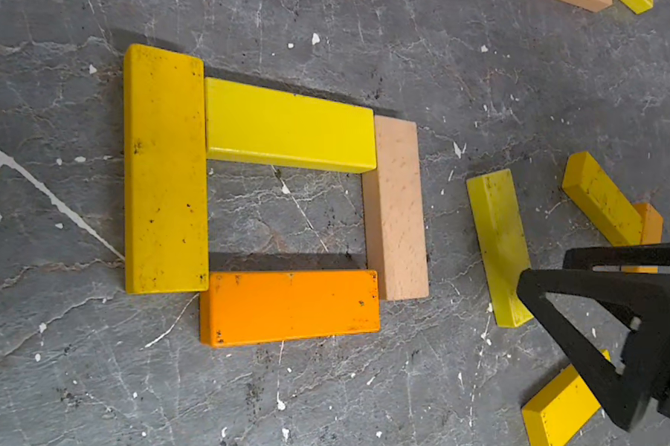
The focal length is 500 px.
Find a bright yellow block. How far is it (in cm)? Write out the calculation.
Pixel: (168, 241)
Edge pixels: (164, 50), (167, 292)
Size in pixels = √((167 − 164)² + (292 − 50)²) = 242 px
Physical size ≈ 8.8 cm
Distance = focal length × physical size / size in pixels = 500 × 8.8 / 242 = 18.2 cm
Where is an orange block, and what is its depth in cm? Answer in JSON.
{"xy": [257, 305], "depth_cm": 20.8}
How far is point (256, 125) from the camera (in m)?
0.21
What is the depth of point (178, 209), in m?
0.19
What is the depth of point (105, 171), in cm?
19.3
